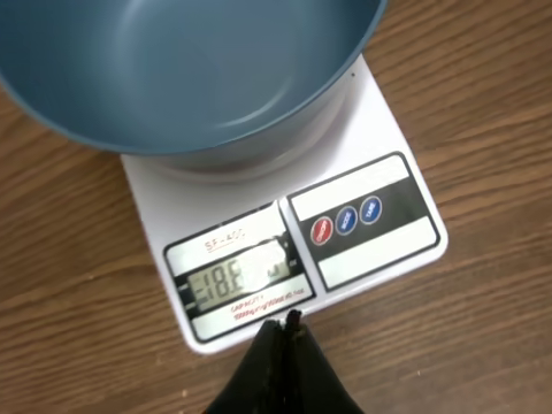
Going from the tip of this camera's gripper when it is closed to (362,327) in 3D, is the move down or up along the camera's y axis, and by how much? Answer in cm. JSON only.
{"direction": "down", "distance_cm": 3.3}

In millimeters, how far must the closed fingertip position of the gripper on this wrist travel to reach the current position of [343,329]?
122

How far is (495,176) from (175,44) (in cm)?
19.9

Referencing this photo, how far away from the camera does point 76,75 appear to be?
18.4 cm

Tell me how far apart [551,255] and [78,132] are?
0.800 feet

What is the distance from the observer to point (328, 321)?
0.685 feet

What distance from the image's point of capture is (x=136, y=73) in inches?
8.09

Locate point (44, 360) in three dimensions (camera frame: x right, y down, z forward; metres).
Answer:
(-0.134, 0.089, 0.220)

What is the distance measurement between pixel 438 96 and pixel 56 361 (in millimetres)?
279

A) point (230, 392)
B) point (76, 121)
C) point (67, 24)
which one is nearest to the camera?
point (230, 392)

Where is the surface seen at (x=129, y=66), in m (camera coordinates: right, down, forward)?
(-0.080, -0.077, 0.206)

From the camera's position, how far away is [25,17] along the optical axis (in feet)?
0.541

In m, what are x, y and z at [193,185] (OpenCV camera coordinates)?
(-0.045, -0.012, 0.208)

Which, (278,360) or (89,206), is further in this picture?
(89,206)

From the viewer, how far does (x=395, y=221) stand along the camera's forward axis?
7.84 inches

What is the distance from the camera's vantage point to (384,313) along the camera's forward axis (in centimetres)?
20.7

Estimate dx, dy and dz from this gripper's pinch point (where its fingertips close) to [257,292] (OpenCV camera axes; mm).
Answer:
(-13, 12, 104)

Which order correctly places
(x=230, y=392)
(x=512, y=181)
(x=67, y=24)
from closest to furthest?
(x=230, y=392), (x=67, y=24), (x=512, y=181)

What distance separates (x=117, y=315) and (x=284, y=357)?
173 millimetres

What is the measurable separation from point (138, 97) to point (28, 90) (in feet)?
0.203

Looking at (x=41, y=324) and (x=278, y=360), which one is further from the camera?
(x=41, y=324)

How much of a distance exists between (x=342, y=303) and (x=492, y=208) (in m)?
0.104

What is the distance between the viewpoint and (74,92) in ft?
0.576

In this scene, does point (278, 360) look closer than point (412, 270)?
Yes

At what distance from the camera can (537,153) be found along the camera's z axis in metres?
0.217

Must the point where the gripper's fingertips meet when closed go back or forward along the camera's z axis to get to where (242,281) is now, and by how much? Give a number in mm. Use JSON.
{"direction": "forward", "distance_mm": 105}

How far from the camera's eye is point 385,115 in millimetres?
207
